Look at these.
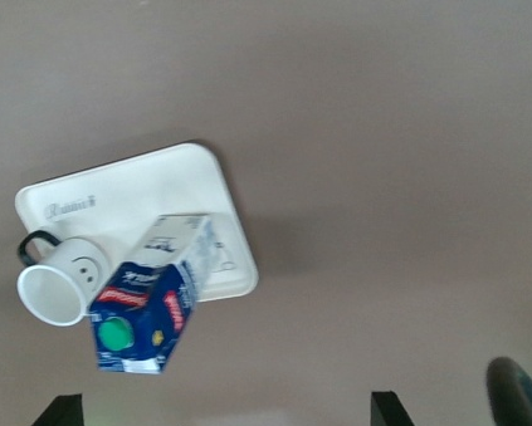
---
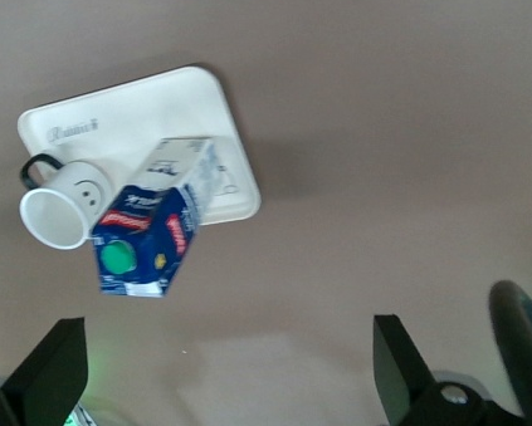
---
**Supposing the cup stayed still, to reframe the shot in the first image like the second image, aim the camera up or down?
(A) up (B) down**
B

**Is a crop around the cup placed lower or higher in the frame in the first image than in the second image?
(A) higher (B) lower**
B

